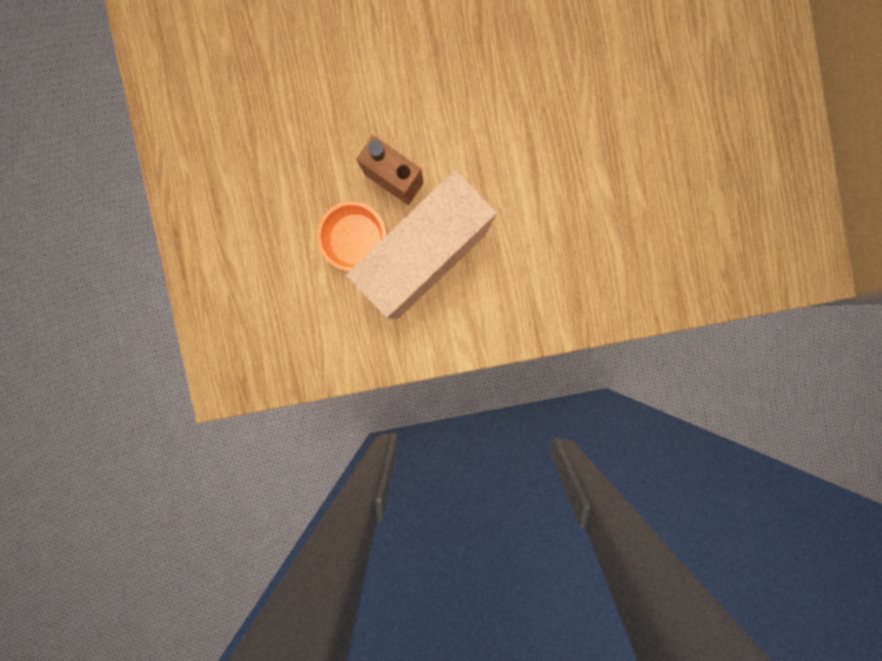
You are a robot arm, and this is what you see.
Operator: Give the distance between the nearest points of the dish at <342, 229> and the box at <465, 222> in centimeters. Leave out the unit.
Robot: 0.8
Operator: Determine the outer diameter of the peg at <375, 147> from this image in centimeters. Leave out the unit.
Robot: 1.8
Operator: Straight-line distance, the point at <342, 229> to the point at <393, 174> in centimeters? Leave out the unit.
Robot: 10.2
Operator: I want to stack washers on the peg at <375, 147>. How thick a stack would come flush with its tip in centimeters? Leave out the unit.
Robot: 1.5
